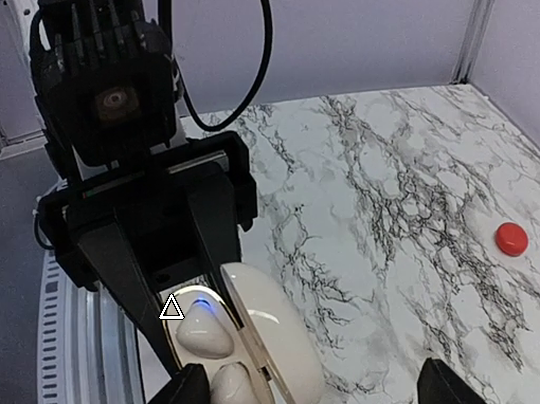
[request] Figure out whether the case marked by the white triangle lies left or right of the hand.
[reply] left
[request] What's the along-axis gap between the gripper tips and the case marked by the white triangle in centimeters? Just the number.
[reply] 2.0
